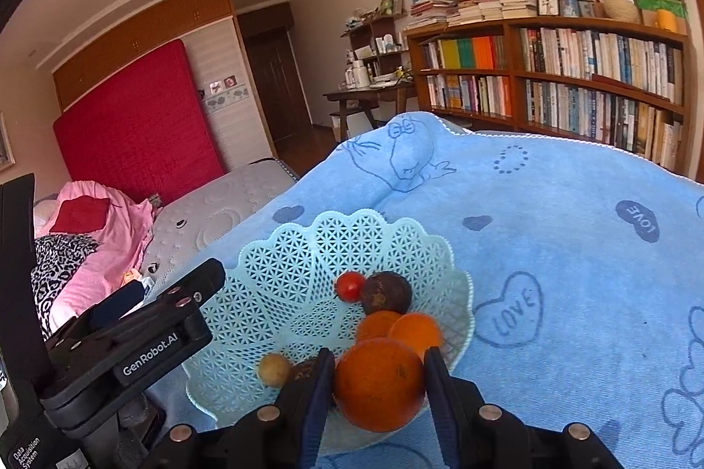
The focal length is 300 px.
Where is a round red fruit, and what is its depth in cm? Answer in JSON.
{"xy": [350, 283], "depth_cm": 25.3}
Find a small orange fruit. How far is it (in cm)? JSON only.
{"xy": [416, 330], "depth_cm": 17.1}
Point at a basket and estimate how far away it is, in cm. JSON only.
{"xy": [277, 301], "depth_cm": 27.0}
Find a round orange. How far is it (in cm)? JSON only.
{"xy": [377, 380], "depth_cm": 10.6}
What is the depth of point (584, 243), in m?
0.25
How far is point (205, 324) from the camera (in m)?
0.11
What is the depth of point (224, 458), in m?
0.06
